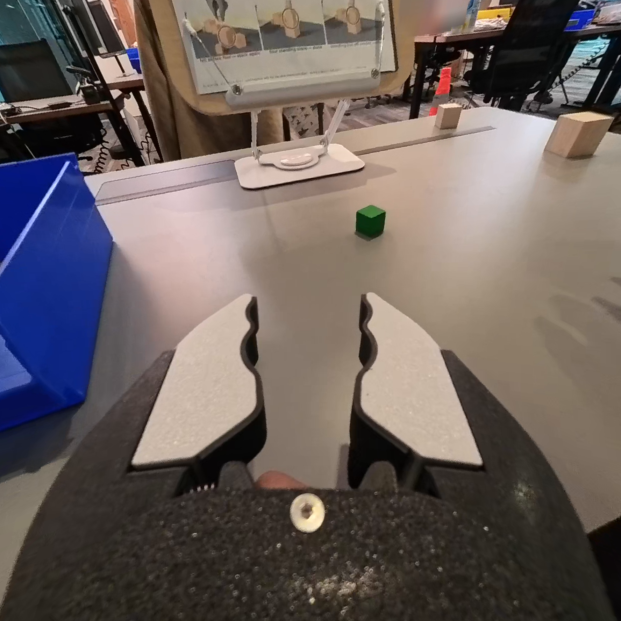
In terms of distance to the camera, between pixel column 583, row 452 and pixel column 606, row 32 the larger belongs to pixel column 606, row 32.
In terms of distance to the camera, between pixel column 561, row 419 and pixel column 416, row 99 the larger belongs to pixel column 416, row 99.
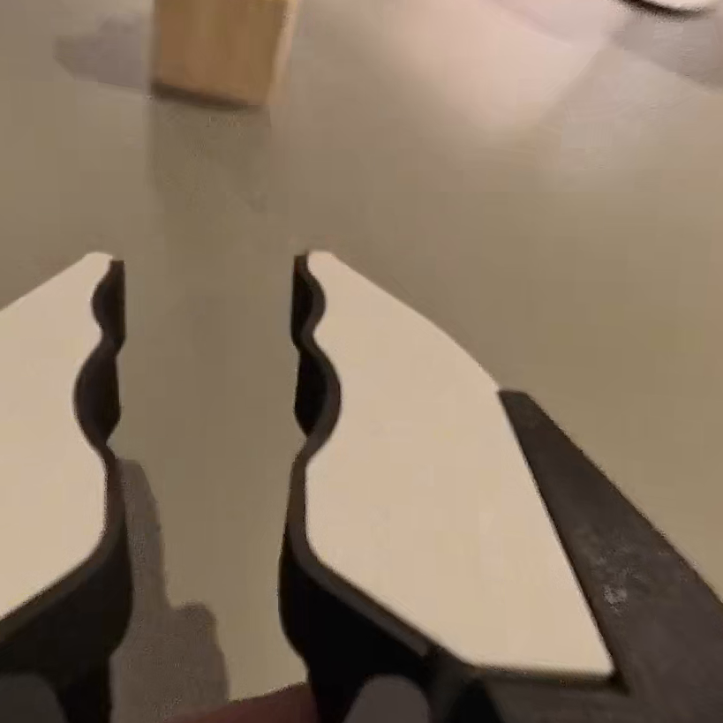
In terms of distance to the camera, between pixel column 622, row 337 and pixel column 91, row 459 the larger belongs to pixel column 622, row 337.
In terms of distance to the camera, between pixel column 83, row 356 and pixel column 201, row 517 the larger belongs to pixel column 201, row 517.
